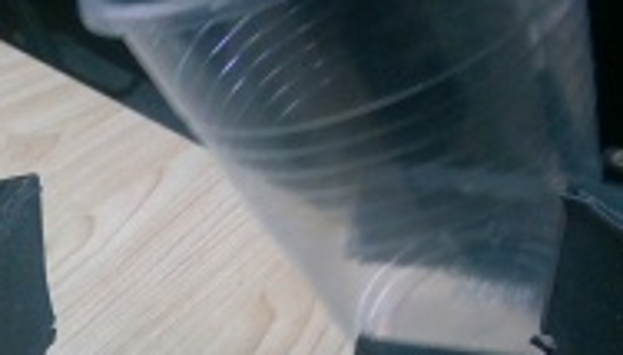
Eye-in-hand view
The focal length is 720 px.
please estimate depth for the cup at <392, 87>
It's roughly 8.8 cm from the lens.
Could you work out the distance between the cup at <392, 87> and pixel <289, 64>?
Around 1.3 cm, point to point.
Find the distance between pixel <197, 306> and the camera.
That's 33.1 cm.
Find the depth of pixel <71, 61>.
I'd estimate 134.1 cm.
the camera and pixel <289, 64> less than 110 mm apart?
yes
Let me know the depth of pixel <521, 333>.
12.1 cm from the camera.
